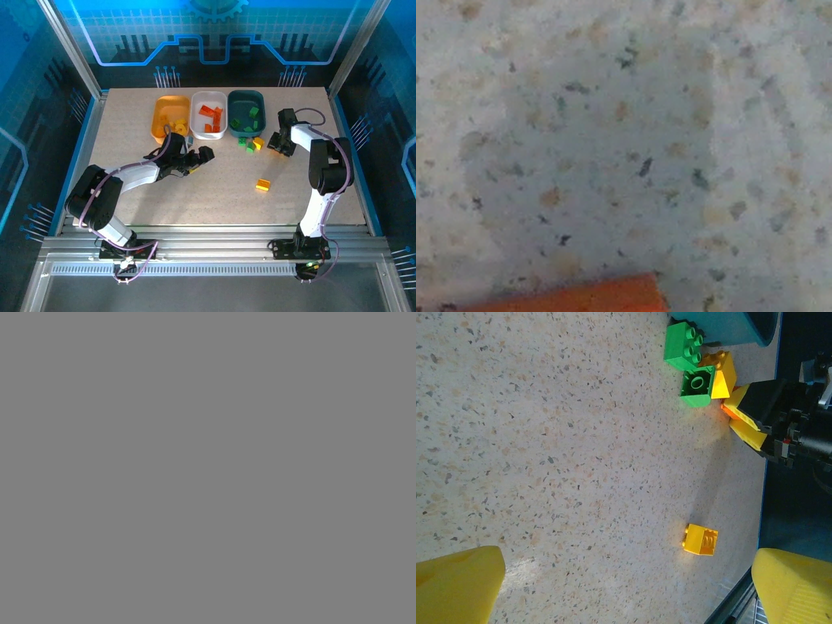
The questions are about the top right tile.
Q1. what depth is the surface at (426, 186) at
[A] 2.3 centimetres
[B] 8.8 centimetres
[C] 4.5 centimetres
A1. B

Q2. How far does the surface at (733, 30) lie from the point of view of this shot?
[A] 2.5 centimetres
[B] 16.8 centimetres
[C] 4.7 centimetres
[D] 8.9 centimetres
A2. D

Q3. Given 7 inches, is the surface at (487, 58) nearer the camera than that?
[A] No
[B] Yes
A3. B

